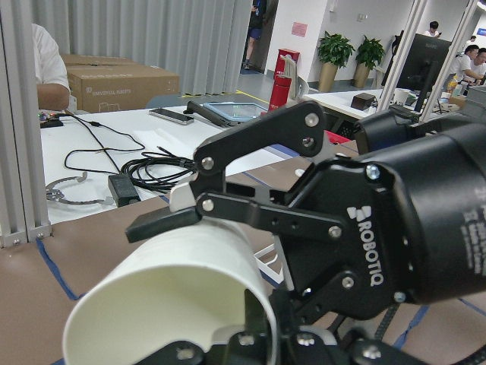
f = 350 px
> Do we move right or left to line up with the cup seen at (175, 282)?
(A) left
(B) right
(A)
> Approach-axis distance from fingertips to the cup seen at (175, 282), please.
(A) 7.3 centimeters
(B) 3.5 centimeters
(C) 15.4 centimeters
(B)
